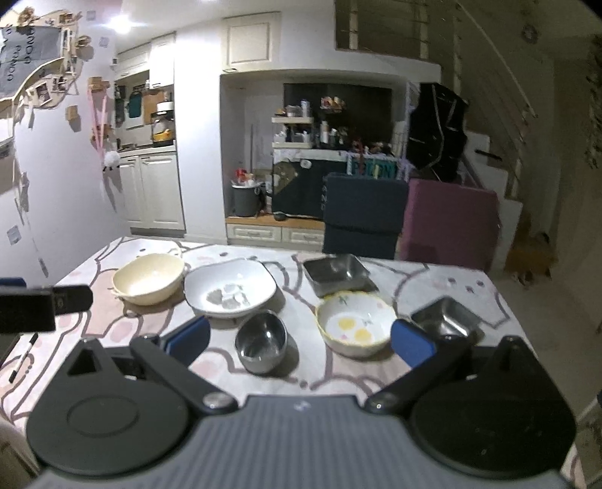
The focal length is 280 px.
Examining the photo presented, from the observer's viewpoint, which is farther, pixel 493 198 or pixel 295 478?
pixel 493 198

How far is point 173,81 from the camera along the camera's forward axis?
188.4 cm

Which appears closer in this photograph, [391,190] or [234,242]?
[391,190]

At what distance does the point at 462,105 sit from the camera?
62.98 inches

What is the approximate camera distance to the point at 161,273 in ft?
2.11

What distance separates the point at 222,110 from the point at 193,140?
1.160 ft

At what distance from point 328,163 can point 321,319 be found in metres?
1.83

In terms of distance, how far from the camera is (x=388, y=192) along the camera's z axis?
120.9 cm

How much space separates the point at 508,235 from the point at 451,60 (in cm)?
157.0

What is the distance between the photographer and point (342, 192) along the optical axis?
1264 millimetres

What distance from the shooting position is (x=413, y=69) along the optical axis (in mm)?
1578

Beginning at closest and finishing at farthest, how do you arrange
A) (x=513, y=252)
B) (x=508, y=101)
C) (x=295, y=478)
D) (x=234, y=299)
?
(x=295, y=478), (x=234, y=299), (x=508, y=101), (x=513, y=252)

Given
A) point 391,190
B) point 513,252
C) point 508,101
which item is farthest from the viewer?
point 513,252

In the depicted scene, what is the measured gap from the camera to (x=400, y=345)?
0.11m

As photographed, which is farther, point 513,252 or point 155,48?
point 513,252

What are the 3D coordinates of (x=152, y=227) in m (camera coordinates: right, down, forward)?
(-1.534, -0.293, 2.600)

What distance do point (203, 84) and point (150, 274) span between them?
1916 mm

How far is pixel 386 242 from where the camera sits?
1345 millimetres

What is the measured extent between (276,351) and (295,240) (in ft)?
6.44

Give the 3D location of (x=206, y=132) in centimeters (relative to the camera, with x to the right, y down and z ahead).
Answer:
(-77.5, -100.9, 204.7)

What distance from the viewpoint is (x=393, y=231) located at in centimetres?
130.6

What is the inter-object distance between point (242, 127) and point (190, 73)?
75.3 cm

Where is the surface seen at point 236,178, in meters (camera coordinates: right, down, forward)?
(-0.576, -0.679, 2.379)
